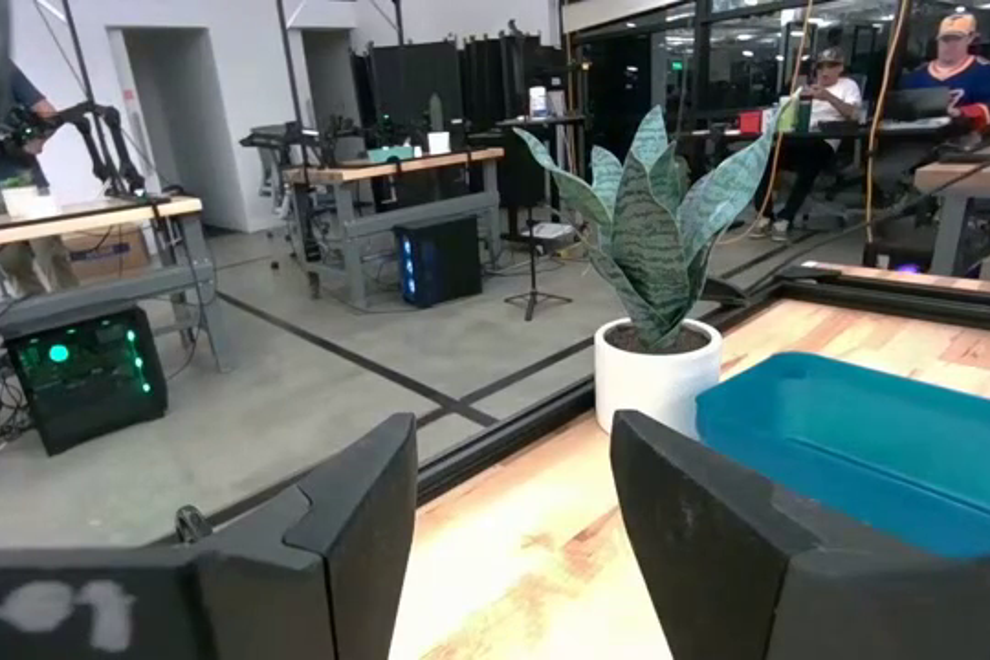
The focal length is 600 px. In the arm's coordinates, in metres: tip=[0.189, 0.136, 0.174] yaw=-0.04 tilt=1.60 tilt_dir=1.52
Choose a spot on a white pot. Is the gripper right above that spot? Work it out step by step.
White pot: at (651, 384)
Where the gripper would land: below the picture
Error right in the picture ≈ 0.118 m
Error up in the picture ≈ 0.304 m
Picture right, in the arm's axes = (cos(yaw), sin(yaw)) = (cos(-0.04), sin(-0.04)) = (0.999, -0.040)
Picture up, in the arm's axes = (-sin(yaw), cos(yaw)) = (0.040, 0.999)
Move = error right * picture right + error up * picture up = 0.118 * (0.999, -0.040) + 0.304 * (0.040, 0.999) = (0.130, 0.299) m
Target = tip + move = (0.189, 0.136) + (0.130, 0.299) = (0.319, 0.435) m
Length of the move = sqrt(0.130^2 + 0.299^2) = 0.326 m
Lined up (within 0.02 m)? 0.326 >= 0.02, so no
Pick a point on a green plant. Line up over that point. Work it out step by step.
Green plant: at (659, 219)
Where the gripper would land: below the picture
Error right in the picture ≈ 0.112 m
Error up in the picture ≈ 0.281 m
Picture right, in the arm's axes = (cos(yaw), sin(yaw)) = (cos(-0.04), sin(-0.04)) = (0.999, -0.040)
Picture up, in the arm's axes = (-sin(yaw), cos(yaw)) = (0.040, 0.999)
Move = error right * picture right + error up * picture up = 0.112 * (0.999, -0.040) + 0.281 * (0.040, 0.999) = (0.123, 0.276) m
Target = tip + move = (0.189, 0.136) + (0.123, 0.276) = (0.312, 0.412) m
Length of the move = sqrt(0.123^2 + 0.276^2) = 0.302 m
Lined up before the move (within 0.02 m)? 0.302 >= 0.02, so no
